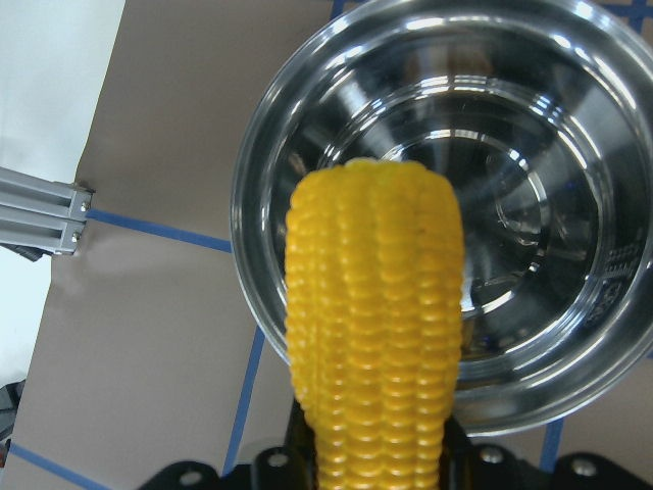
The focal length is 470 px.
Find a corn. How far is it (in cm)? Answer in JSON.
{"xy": [374, 235], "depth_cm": 12.3}
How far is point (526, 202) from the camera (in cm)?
31.6
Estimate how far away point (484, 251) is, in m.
0.330
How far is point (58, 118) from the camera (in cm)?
56.4
